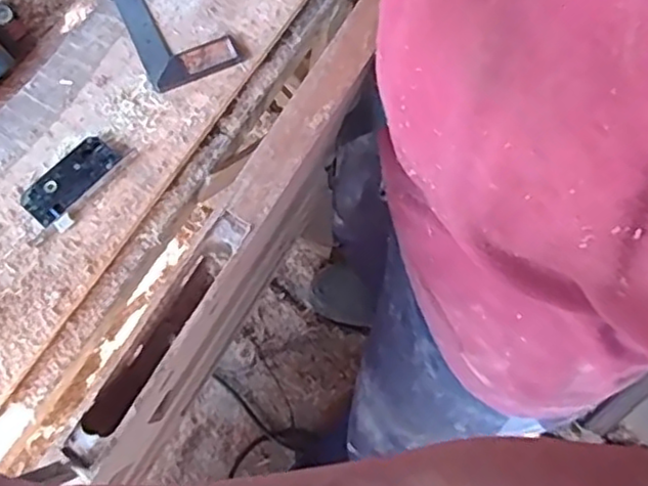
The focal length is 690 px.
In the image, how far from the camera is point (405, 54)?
1.238 feet

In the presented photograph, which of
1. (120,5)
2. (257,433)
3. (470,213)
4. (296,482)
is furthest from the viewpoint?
(257,433)

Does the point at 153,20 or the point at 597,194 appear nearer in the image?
the point at 597,194

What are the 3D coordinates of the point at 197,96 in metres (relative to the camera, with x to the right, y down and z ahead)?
(-0.165, -0.191, 0.866)

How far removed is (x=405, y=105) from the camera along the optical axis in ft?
1.299

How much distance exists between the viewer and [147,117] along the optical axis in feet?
2.792

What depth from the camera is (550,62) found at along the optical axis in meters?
0.272

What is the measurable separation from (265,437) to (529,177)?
100.2 centimetres

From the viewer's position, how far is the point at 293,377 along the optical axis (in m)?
1.268

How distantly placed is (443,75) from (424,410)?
1.294ft

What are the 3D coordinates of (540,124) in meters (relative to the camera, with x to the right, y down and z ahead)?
(0.089, -0.051, 0.296)

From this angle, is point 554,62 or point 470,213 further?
point 470,213

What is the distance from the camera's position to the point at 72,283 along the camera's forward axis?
780 mm

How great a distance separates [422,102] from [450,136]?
0.030 meters

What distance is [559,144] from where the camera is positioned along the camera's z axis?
29.2cm

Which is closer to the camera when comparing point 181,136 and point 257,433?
point 181,136

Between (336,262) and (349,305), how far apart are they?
0.082m

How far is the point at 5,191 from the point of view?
802mm

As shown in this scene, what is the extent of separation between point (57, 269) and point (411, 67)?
557 mm

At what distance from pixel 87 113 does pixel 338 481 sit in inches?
27.69

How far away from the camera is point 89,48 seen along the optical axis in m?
0.869

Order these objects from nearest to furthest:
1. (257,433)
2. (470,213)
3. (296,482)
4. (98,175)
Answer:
(296,482)
(470,213)
(98,175)
(257,433)

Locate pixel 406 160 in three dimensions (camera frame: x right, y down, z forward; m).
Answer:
(0.049, -0.052, 0.426)
